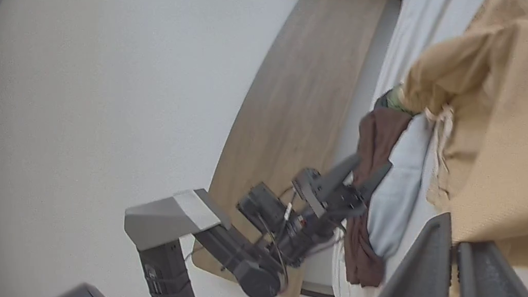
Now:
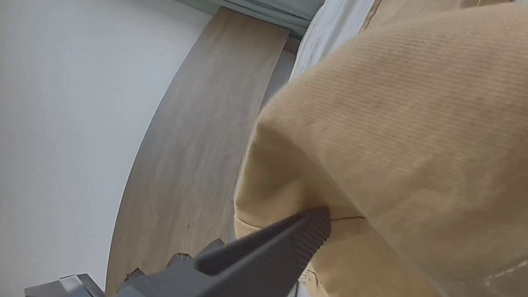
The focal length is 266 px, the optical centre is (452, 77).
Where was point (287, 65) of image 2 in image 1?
[393, 9]
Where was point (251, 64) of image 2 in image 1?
[360, 7]
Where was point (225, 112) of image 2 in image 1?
[335, 50]
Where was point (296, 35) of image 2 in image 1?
out of view
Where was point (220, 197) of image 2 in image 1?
[327, 125]
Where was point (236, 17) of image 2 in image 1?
out of view
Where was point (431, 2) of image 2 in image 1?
out of view
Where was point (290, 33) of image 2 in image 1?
out of view
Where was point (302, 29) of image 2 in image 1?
out of view
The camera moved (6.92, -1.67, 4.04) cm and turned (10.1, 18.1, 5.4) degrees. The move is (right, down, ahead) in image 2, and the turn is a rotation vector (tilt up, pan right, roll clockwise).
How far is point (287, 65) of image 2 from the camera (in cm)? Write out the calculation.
Match in image 1: (393, 9)
Lens distortion: too large to triangulate
Depth ≈ 120.8 cm
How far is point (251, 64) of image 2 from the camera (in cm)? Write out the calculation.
Match in image 1: (360, 7)
Lens distortion: too large to triangulate
Depth ≈ 104.4 cm
